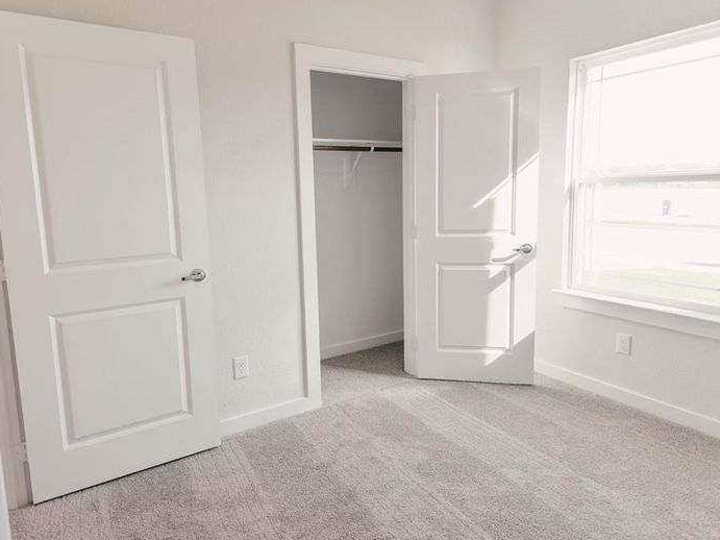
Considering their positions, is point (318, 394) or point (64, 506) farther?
point (318, 394)

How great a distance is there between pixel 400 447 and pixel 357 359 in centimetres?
138

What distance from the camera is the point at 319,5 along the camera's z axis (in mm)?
2665

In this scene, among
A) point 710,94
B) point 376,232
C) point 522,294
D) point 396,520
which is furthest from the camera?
point 376,232

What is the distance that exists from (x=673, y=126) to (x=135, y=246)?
2886mm

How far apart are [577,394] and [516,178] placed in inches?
56.5

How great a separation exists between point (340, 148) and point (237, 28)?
4.07ft

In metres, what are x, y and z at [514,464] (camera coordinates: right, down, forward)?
(0.73, 0.92, 2.30)

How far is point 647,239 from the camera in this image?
281cm

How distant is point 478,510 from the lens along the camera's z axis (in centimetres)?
199

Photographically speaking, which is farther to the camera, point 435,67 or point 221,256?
point 435,67

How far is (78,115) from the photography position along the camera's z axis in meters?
1.99

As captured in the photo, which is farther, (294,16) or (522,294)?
(522,294)

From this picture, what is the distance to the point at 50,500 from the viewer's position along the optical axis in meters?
2.11

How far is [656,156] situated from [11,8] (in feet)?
10.7

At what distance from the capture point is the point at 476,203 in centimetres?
310

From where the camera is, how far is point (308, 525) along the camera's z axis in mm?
1927

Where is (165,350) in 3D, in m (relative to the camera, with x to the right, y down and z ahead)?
(-0.95, 0.39, 2.32)

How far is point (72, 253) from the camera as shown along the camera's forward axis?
2052 mm

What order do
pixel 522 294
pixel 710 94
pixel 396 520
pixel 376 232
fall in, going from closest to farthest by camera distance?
pixel 396 520 → pixel 710 94 → pixel 522 294 → pixel 376 232

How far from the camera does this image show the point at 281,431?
8.79ft

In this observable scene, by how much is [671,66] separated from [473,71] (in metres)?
1.18

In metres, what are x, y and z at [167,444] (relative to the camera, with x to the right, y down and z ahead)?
(-0.95, 0.86, 2.37)
